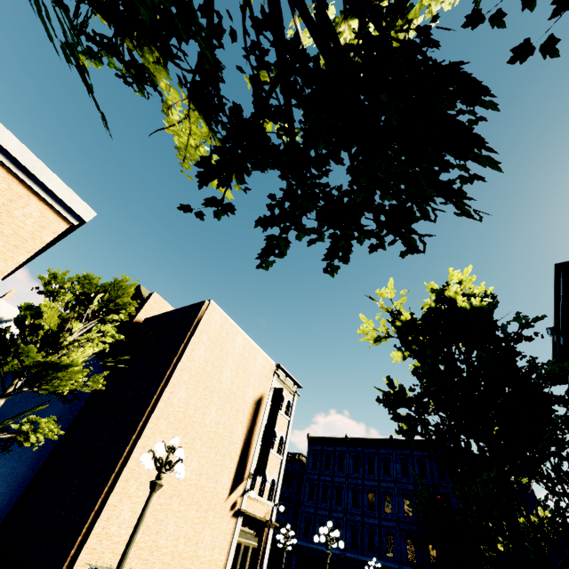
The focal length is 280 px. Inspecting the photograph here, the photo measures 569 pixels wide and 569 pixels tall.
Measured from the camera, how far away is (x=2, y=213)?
9484 mm

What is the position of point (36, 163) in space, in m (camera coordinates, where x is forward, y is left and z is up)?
(10.48, 9.12, 4.47)

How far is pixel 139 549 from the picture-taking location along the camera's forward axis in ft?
34.7

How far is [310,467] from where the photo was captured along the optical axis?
3297cm

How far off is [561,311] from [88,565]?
23.9 meters

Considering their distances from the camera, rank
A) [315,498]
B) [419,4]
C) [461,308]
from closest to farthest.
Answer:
[419,4]
[461,308]
[315,498]

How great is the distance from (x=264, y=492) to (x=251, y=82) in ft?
66.9

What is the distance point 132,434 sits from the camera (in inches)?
457

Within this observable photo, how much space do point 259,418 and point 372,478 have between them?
19.0 meters

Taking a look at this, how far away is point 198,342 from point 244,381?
13.9 feet

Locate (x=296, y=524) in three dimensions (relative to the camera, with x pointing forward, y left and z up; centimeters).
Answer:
(3200, -135, -2705)

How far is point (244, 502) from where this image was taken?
15.1 meters

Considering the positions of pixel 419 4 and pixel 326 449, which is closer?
pixel 419 4

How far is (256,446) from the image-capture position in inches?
664

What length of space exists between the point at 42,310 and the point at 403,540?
32.0 m

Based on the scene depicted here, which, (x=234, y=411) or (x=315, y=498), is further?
(x=315, y=498)

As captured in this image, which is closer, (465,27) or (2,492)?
(465,27)

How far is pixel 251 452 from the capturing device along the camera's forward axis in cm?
1648

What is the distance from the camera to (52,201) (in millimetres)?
10758

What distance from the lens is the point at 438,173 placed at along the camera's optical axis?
6.16 feet

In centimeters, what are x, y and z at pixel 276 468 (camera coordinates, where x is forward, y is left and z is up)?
(1809, 54, -1173)

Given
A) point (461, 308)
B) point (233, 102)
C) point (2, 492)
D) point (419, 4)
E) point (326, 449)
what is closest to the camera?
point (233, 102)

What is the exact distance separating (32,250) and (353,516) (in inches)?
1313
